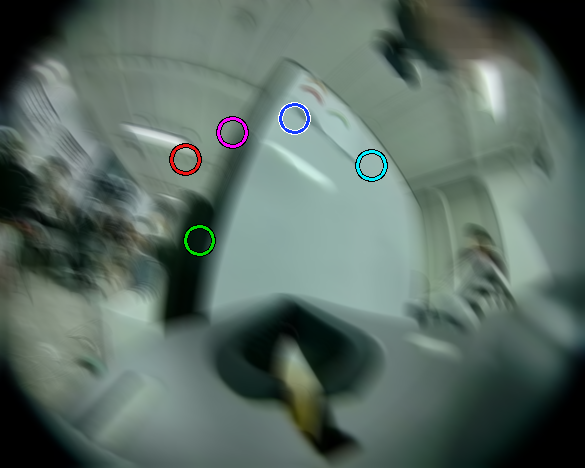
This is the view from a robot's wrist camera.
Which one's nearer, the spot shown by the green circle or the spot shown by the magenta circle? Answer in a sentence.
The spot shown by the green circle and the spot shown by the magenta circle differ in depth, and the closer of them is the spot shown by the green circle.
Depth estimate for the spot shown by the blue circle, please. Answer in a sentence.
The distance between the lens and the spot shown by the blue circle is 20.7 cm.
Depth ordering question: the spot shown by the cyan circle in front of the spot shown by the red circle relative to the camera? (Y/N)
Y.
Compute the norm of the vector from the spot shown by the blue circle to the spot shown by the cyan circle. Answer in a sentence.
The estimated distance from the spot shown by the cyan circle to the spot shown by the blue circle is 29.7 cm.
